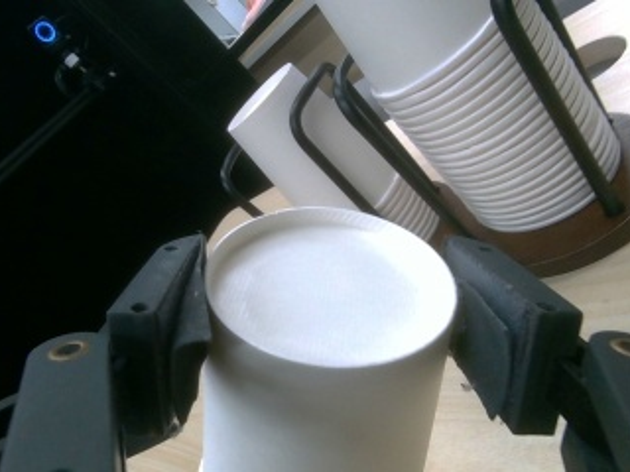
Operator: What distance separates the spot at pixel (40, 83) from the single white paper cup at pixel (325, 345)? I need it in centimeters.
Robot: Close to 129 cm.
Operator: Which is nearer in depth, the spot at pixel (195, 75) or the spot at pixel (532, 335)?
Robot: That's the spot at pixel (532, 335).
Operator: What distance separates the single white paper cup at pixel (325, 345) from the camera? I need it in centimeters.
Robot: The camera is 8 cm from the single white paper cup at pixel (325, 345).
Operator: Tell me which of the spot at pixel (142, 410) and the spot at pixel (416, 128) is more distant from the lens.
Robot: That's the spot at pixel (416, 128).
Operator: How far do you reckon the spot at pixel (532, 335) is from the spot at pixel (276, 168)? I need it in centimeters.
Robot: Estimated: 20 cm.
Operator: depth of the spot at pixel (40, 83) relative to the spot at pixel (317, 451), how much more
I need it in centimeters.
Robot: That's about 98 cm.
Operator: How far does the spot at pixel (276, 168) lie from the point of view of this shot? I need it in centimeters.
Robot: About 25 cm from the camera.
